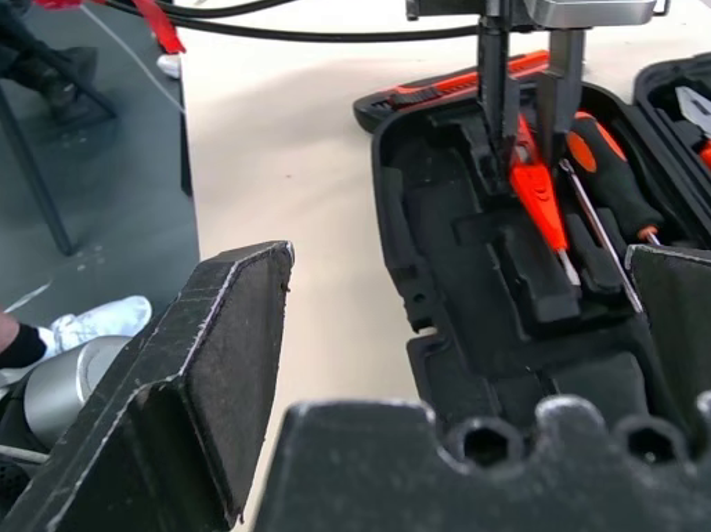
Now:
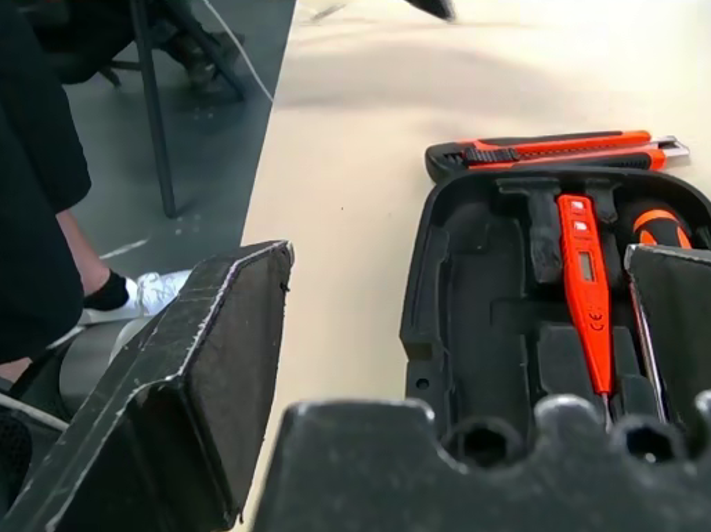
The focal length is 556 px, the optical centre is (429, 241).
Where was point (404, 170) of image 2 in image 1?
[337, 128]
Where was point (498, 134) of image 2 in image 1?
[415, 77]
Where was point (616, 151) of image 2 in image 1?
[523, 72]
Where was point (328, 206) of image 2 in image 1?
[273, 176]
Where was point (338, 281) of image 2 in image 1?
[305, 239]
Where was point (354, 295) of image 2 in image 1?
[325, 248]
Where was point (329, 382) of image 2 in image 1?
[327, 328]
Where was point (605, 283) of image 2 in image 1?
[548, 182]
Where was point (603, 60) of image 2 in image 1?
out of view
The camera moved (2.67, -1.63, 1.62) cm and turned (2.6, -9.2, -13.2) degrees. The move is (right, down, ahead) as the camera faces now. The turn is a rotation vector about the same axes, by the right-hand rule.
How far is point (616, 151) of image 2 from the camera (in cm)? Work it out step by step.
Match in image 1: (523, 72)
Lens distortion: small
With the camera's turn undone = (523, 72) rotated by (-2.6, 9.2, 13.2) degrees = (651, 129)
Shift in x = 651 − 616 = 35 px
Pixels from centre = 651 − 429 = 222 px
Depth = (focal length × move right − pixels from centre × move ahead) ÷ shift = (556 × 2.67 − 222 × 1.62) ÷ 35 = (1484.52 − 359.64) ÷ 35 = 1124.88 ÷ 35 = 32.1 cm
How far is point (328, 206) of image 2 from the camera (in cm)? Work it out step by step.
Match in image 1: (273, 176)
Lens distortion: small
With the camera's turn undone = (273, 176) rotated by (-2.6, 9.2, 13.2) degrees = (381, 180)
Shift in x = 381 − 328 = 53 px
Pixels from centre = 381 − 429 = -48 px
Depth = (focal length × move right − pixels from centre × move ahead) ÷ shift = (556 × 2.67 − (-48) × 1.62) ÷ 53 = (1484.52 − (-77.76)) ÷ 53 = 1562.28 ÷ 53 = 29.5 cm
